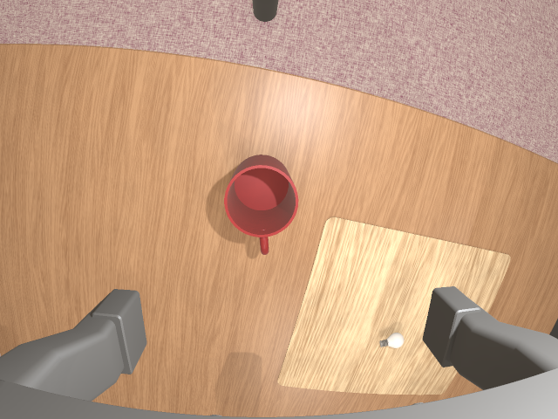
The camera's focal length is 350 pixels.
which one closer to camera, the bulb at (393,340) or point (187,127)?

point (187,127)

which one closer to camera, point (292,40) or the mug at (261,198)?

the mug at (261,198)

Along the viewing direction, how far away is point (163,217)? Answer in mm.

474 millimeters

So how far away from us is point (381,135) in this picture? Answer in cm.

45.9 centimeters

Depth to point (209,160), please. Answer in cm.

45.7 centimeters

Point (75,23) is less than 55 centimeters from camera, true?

nope

